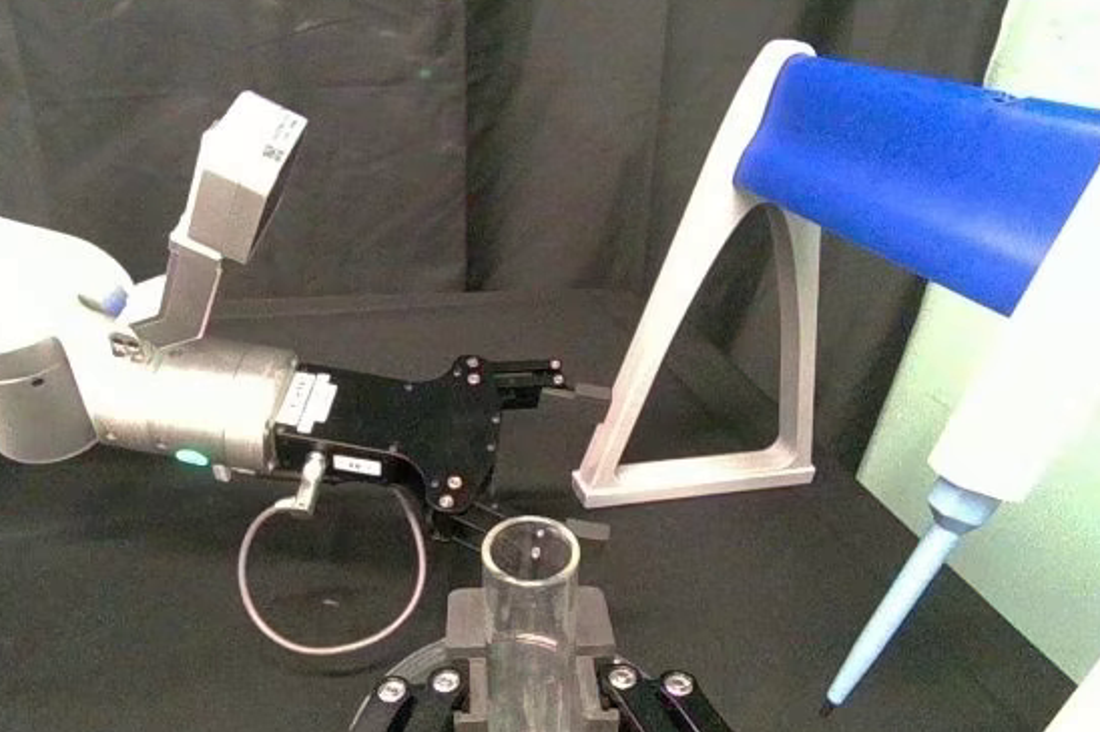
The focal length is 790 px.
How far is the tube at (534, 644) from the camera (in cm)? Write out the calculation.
Actual size ≈ 1.5 cm
Opposite edges: (488, 644), (575, 644)
Size in the image = 575 - 488 = 87 px
Distance = focal length * actual size / size in the image = 790 * 1.5 / 87 = 13.6 cm
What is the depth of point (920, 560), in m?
0.26
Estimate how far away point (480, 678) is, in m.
0.14
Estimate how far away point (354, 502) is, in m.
0.48
